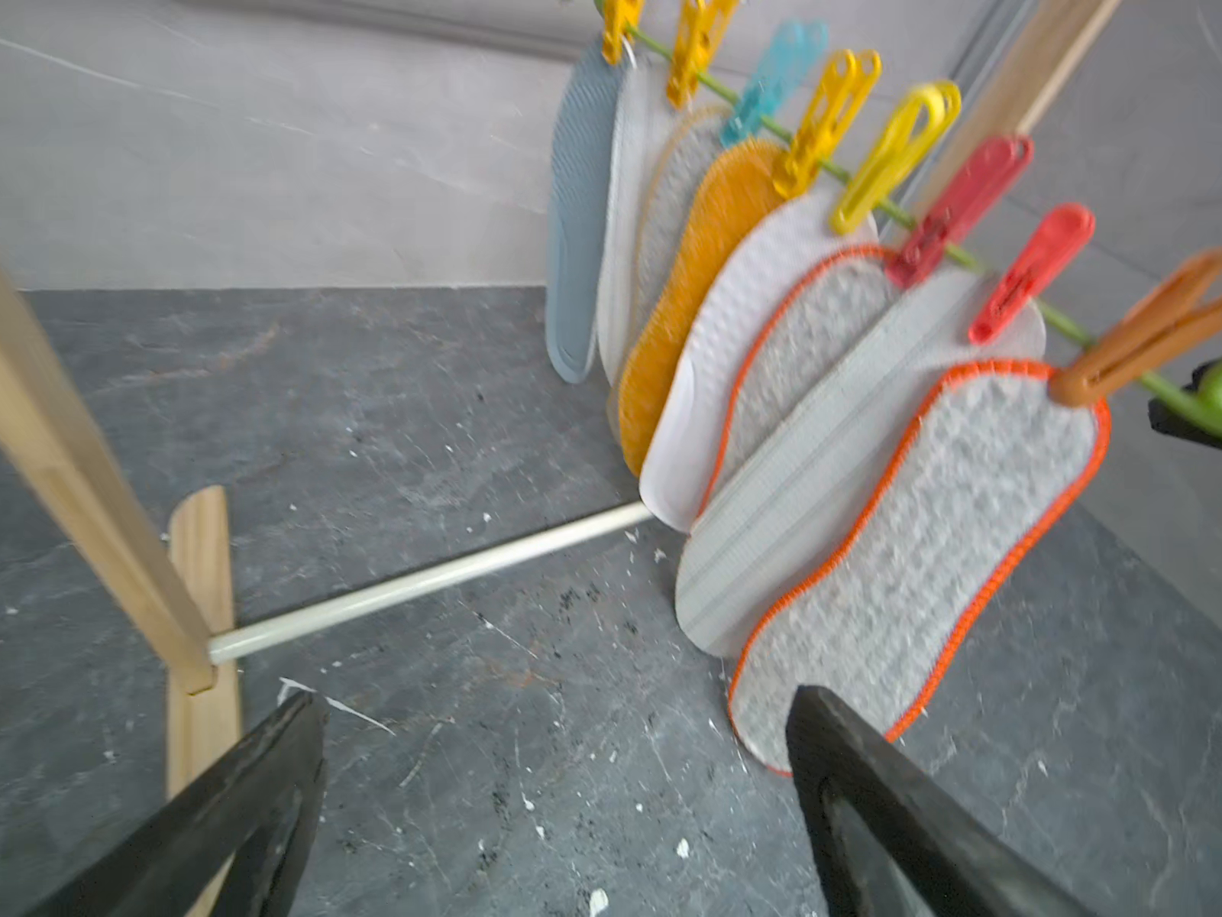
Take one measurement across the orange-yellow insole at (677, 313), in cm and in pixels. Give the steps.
Real size ≈ 19.7 cm
Edge pixels: (619, 423), (768, 142)
Apparent size = √((768 - 619)² + (423 - 142)²) = 318 px
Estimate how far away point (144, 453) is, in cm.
36.0
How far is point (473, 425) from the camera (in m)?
0.440
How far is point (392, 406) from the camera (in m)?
0.436
